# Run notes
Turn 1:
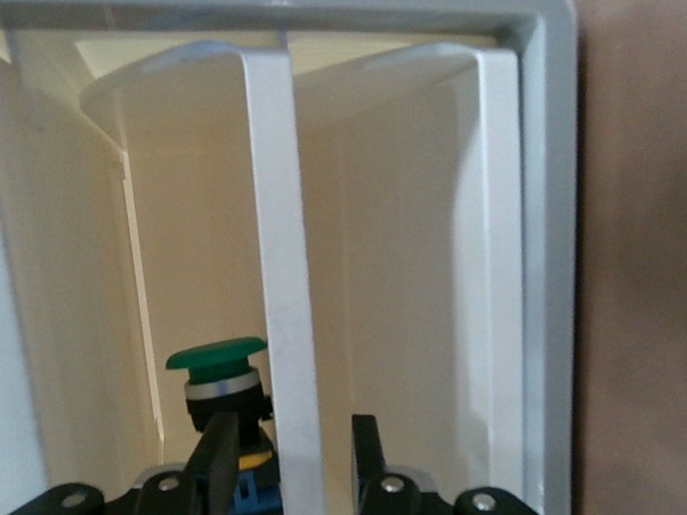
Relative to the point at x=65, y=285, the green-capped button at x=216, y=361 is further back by 2.5 cm.
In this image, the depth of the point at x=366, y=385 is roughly 26.7 cm.
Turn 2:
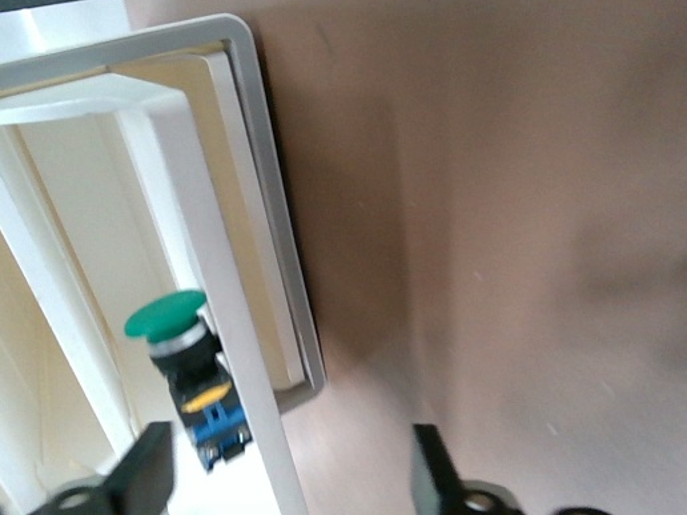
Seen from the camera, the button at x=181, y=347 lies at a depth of 23.8 cm.
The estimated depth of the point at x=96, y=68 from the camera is 25.7 cm.
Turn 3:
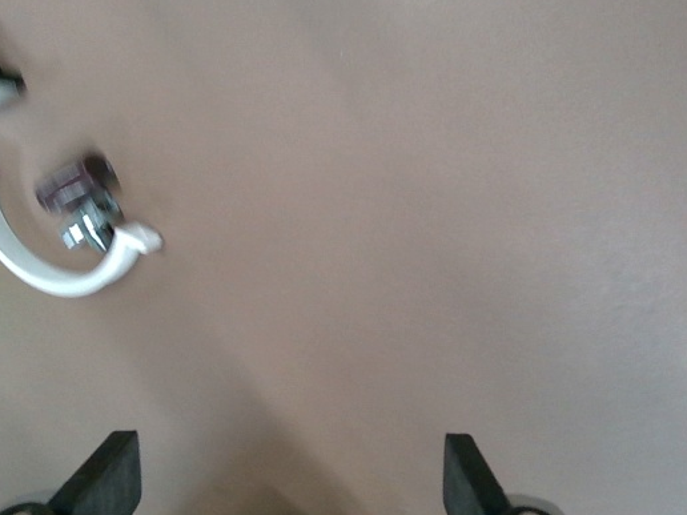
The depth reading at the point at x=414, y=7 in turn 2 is 17.0 cm.
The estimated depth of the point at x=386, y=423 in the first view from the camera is 24.9 cm.
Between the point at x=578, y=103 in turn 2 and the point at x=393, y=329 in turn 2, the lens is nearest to the point at x=578, y=103 in turn 2.
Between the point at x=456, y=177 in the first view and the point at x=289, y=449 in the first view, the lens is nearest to the point at x=289, y=449 in the first view.
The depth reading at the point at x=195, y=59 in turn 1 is 13.0 cm.
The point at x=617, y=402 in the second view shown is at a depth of 15.0 cm.
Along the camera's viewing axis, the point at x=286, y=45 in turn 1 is 13.1 cm out.
